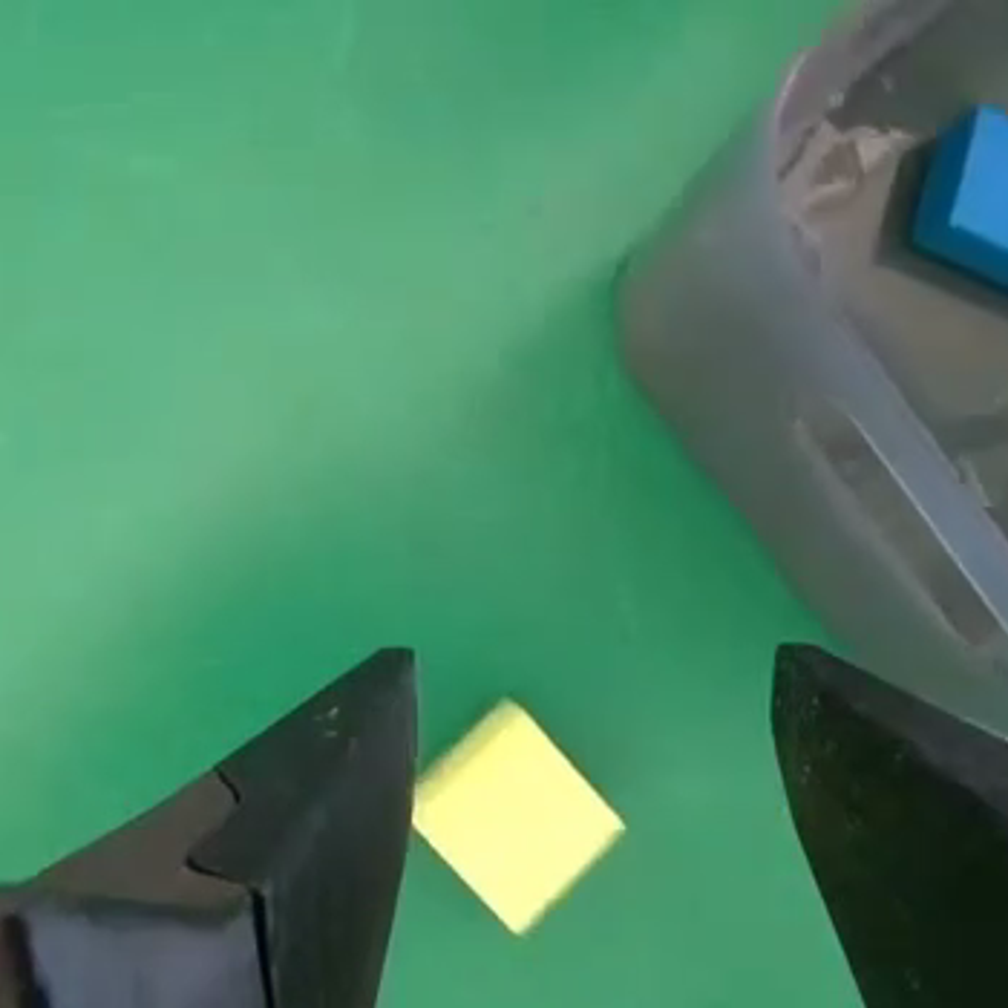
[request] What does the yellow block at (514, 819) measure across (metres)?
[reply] Just about 0.035 metres.
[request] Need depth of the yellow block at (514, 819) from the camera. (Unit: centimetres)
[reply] About 17.7 centimetres.
